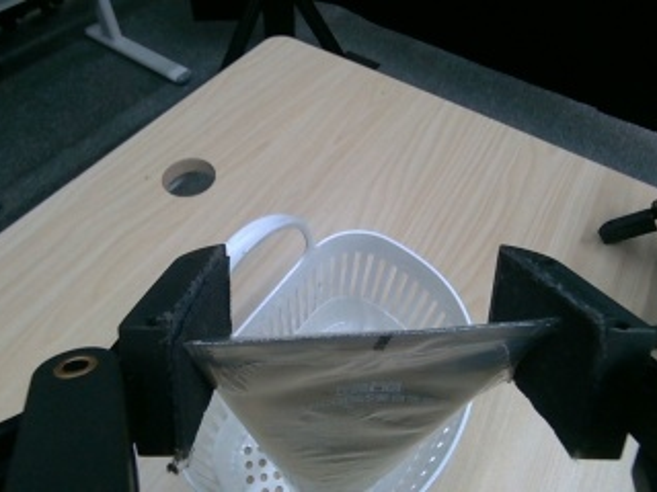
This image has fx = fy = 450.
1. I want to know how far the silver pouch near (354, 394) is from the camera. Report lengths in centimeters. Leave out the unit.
8
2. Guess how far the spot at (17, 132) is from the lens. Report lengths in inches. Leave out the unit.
54
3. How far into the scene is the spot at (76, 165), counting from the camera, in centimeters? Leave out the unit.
131
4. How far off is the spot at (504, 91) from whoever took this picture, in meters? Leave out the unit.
1.48
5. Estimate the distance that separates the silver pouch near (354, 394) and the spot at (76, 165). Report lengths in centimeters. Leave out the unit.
147
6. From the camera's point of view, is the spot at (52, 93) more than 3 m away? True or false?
false
